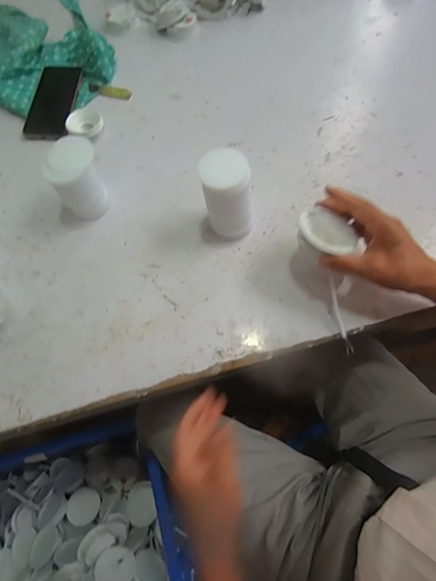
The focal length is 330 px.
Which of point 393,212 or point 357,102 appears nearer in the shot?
point 393,212

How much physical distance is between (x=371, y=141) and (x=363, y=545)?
0.523m

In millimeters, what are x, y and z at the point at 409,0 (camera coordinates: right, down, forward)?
(377, -570, 654)

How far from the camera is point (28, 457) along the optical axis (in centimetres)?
69.3

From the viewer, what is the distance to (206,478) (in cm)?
32.1

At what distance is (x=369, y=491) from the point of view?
1.202ft

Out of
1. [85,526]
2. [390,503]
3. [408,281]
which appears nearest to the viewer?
[390,503]

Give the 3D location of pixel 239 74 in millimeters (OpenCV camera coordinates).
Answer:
(40, -393, 607)

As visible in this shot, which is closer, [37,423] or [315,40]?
[37,423]

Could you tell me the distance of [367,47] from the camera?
1.992ft

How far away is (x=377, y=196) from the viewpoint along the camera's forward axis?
48.8 centimetres

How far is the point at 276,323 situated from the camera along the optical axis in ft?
1.397

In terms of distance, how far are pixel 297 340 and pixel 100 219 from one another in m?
0.332

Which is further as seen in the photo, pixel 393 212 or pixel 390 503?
pixel 393 212

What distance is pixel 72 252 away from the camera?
0.481m

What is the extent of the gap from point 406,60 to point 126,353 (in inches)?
27.04

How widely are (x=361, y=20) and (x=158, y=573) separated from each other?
3.746 ft

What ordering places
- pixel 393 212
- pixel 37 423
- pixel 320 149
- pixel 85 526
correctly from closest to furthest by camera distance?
pixel 37 423 → pixel 393 212 → pixel 320 149 → pixel 85 526

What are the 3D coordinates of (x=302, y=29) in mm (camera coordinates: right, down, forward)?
(161, -495, 632)

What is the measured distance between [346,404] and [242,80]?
57.8cm

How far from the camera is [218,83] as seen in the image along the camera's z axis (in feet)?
1.966

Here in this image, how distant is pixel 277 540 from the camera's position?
1.344 ft

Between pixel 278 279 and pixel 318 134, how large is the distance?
10.49 inches
